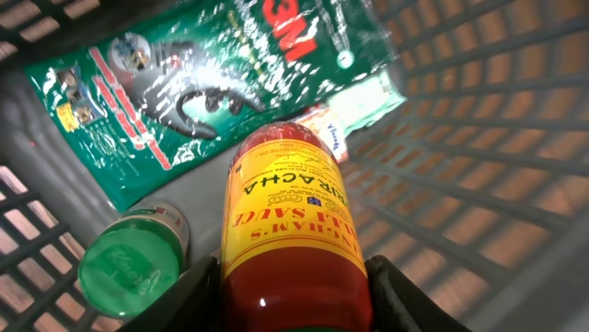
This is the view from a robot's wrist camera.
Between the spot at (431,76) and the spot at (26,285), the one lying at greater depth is the spot at (431,76).
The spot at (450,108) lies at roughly 254 mm from the camera.
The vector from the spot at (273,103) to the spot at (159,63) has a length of 108 mm.
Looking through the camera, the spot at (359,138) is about 314 mm away.
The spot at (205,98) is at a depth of 279 mm.
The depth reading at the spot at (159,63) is 266 mm.
